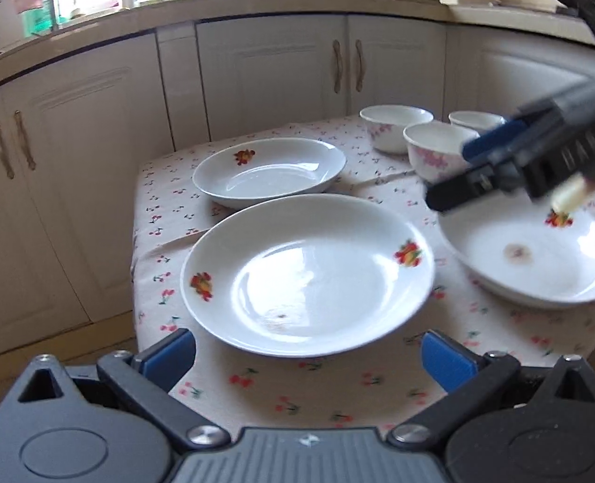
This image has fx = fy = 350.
Would you say the point at [227, 14] is behind the point at [407, 428], depth-wise, from the camera's view?
=> Yes.
Tell me: the point at [142, 211] or the point at [278, 404], which is nearer the camera?
=> The point at [278, 404] is nearer the lens.
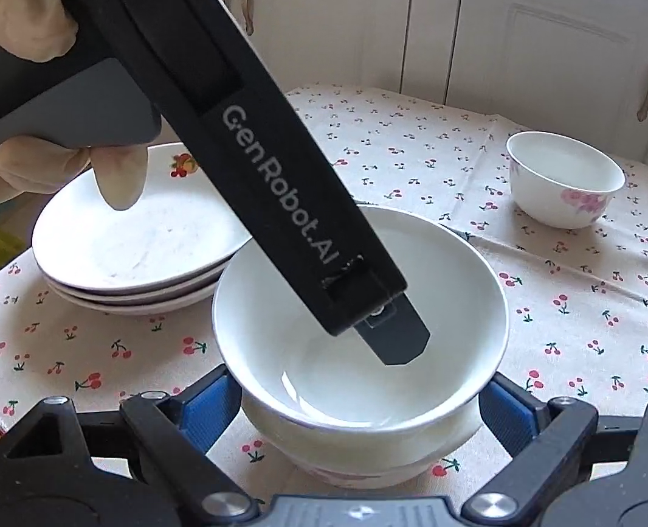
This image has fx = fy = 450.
Would you say the point at [86, 59] is behind the point at [639, 283], depth-wise, from the camera's view?
=> No.
Tell me: the point at [45, 132] or the point at [524, 233], which is nearer the camera?
=> The point at [45, 132] is nearer the lens.
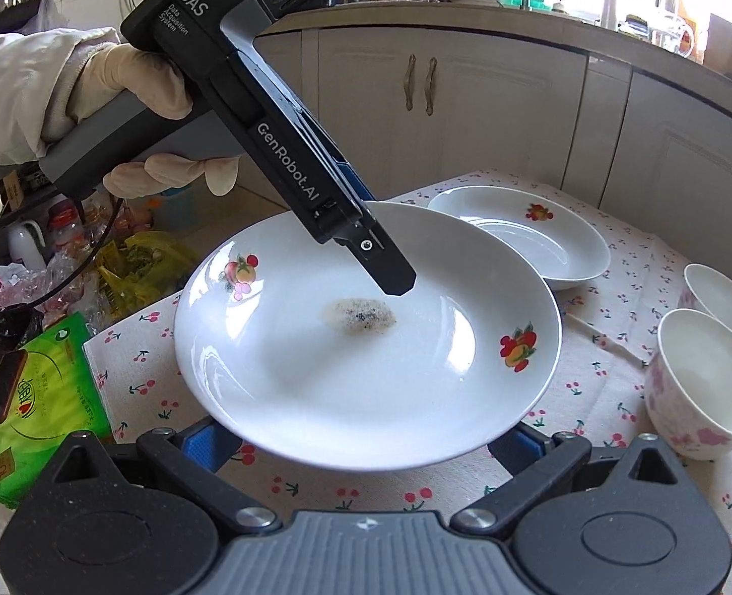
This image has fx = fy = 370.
Would you say the point at [585, 95] is behind the point at [253, 236], depth-wise, from the camera's view?
=> Yes.
Tell me: the point at [366, 410] or the point at [337, 480], which is nearer the camera?
=> The point at [366, 410] is nearer the lens.
